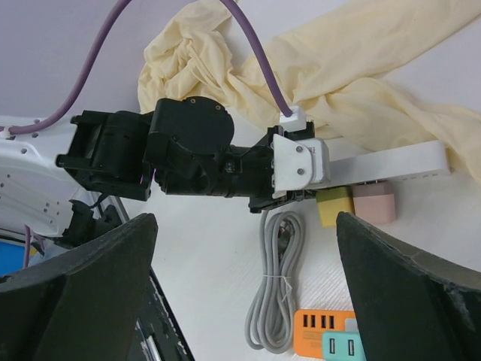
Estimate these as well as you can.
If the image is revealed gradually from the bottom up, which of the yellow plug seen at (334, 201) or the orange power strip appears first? the orange power strip
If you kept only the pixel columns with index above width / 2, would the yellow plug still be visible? yes
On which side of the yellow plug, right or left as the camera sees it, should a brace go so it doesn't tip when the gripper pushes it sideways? right
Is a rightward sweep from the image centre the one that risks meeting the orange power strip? yes
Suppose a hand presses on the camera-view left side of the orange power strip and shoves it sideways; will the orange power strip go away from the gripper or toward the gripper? away from the gripper
